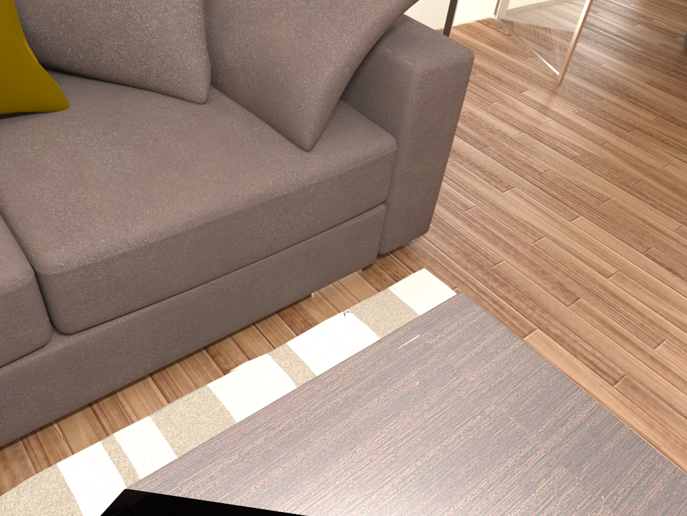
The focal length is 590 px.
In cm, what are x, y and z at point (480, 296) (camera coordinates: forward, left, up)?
(206, -47, -13)

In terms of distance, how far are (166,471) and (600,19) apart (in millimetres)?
4606

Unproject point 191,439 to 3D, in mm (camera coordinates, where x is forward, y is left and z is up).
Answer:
(1540, 393, -468)

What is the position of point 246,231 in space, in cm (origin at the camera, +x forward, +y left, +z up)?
(151, 25, 7)

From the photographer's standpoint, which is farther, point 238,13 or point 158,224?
point 238,13

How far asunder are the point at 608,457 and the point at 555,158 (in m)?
2.07

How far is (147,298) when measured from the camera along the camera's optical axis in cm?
143

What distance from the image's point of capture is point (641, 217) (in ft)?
8.31

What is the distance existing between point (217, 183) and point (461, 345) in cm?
71

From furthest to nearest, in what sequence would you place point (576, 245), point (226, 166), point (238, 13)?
point (576, 245)
point (238, 13)
point (226, 166)

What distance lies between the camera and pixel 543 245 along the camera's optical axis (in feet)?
7.59

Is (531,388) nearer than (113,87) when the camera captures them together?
Yes

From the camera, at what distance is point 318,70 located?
1509 millimetres

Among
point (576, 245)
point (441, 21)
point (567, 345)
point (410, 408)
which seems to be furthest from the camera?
point (441, 21)

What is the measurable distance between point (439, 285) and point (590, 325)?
20.7 inches

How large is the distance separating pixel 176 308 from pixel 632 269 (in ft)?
5.58

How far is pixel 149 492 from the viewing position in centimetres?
92

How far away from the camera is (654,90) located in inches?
139

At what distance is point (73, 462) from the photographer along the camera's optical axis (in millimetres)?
1461

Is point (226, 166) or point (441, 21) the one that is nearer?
point (226, 166)

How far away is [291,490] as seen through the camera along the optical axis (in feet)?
2.93

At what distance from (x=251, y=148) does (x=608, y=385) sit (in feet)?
4.22

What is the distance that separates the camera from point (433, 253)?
221 centimetres
